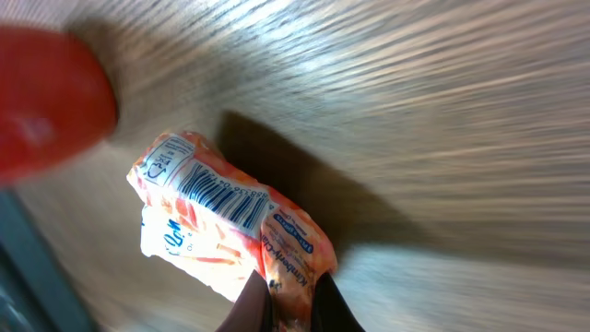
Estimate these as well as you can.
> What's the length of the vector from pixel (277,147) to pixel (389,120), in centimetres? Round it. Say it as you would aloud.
four centimetres
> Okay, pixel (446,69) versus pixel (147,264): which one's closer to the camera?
pixel (446,69)
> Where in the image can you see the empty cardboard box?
not in view
